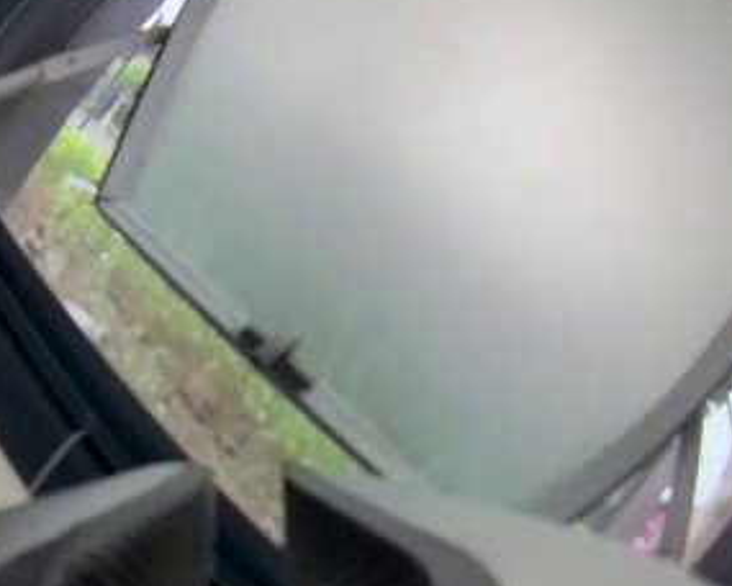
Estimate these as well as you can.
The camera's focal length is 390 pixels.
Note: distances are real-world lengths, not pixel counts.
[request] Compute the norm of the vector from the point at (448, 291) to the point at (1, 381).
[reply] 43.9 centimetres
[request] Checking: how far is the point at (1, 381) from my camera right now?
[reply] 18.4 centimetres
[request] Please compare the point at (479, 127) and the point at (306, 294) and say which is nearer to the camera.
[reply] The point at (479, 127)
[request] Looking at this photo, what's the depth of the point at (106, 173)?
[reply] 49.8 centimetres
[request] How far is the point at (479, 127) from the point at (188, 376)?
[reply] 156.0 centimetres
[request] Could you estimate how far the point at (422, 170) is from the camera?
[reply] 44.1 centimetres
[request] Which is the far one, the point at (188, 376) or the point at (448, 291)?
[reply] The point at (188, 376)
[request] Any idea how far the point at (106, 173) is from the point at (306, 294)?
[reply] 37.8 centimetres
